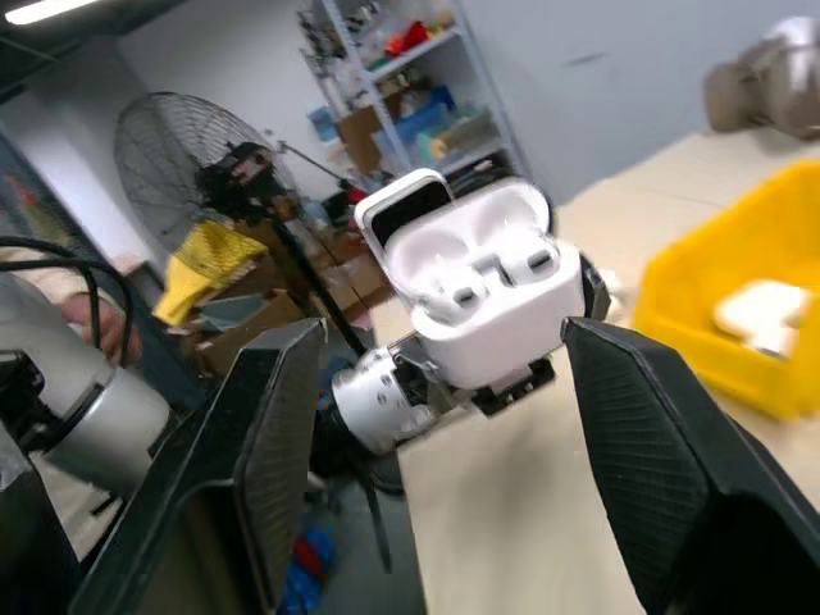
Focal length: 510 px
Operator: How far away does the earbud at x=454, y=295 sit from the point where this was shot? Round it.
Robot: 18 centimeters
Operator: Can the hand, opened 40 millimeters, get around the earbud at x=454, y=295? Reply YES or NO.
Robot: YES
